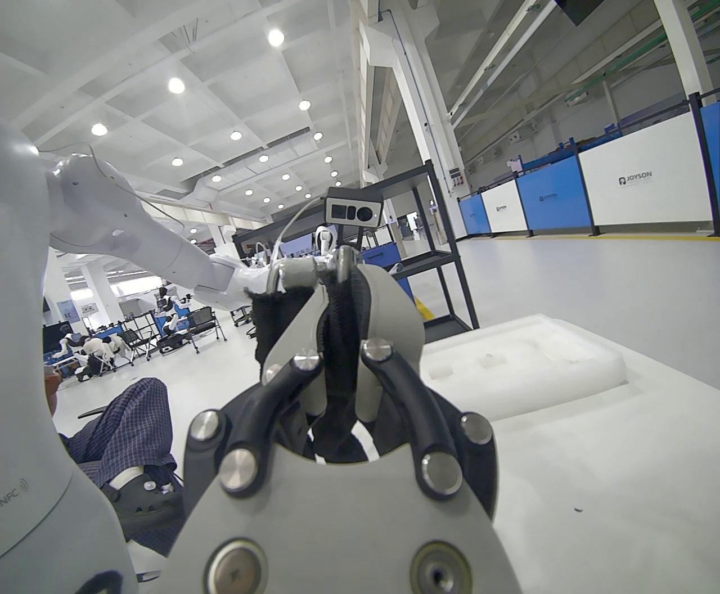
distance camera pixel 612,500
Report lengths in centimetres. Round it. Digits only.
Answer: 22
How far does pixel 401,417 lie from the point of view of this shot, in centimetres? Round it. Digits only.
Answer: 7
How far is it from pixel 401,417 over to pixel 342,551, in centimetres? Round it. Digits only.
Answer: 3
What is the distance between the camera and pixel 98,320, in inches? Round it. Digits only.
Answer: 211
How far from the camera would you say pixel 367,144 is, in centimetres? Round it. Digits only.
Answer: 581
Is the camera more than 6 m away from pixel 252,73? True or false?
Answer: False
